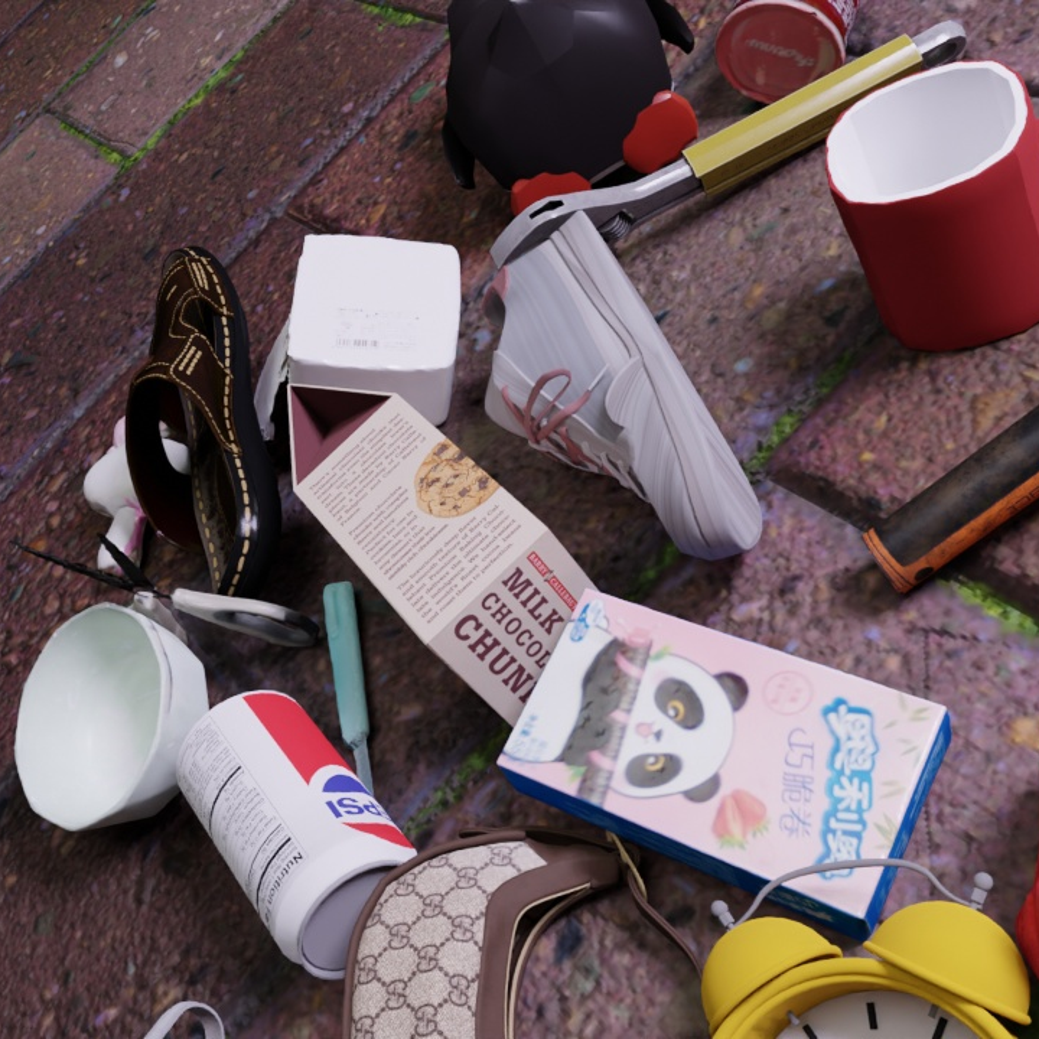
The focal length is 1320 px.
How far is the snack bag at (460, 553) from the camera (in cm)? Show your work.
Opposite edges: (289, 388), (551, 651)
Real size across the line of sight ≈ 18.2 cm
Size in the image = √((551 - 289)² + (651 - 388)²) = 371 px
Depth = focal length · real size / size in the image = 1320 · 18.2 / 371 = 64.8 cm
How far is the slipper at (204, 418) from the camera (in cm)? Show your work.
Opposite edges: (173, 251), (239, 596)
Real size across the line of sight ≈ 20.7 cm
Size in the image = √((239 - 173)² + (596 - 251)²) = 351 px
Depth = focal length · real size / size in the image = 1320 · 20.7 / 351 = 77.8 cm
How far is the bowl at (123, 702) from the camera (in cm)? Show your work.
Opposite edges: (110, 602), (110, 826)
Real size across the line of sight ≈ 11.8 cm
Size in the image = 826 - 602 = 224 px
Depth = focal length · real size / size in the image = 1320 · 11.8 / 224 = 69.5 cm
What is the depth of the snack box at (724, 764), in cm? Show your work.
Opposite edges: (535, 681), (913, 833)
Real size across the line of sight ≈ 16.0 cm
Size in the image = √((913 - 535)² + (833 - 681)²) = 407 px
Depth = focal length · real size / size in the image = 1320 · 16.0 / 407 = 51.9 cm
